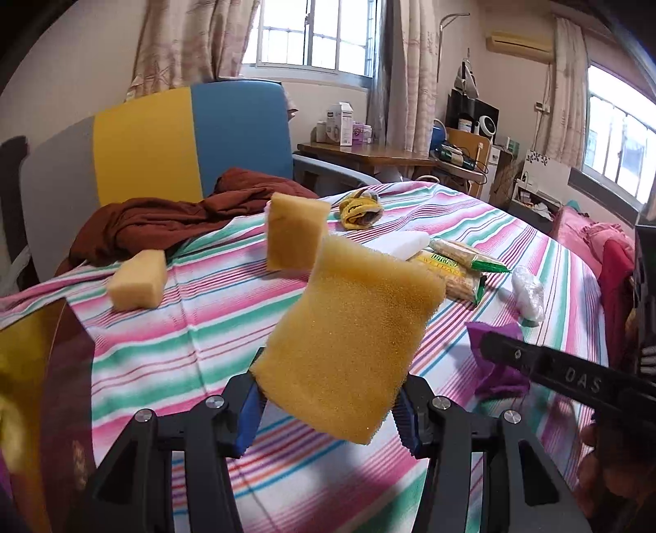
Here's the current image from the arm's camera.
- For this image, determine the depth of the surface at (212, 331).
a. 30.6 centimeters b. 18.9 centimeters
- b
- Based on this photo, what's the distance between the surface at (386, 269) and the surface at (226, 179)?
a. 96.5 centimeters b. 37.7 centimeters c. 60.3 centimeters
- c
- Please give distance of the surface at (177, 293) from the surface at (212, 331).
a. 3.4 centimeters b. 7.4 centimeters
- b
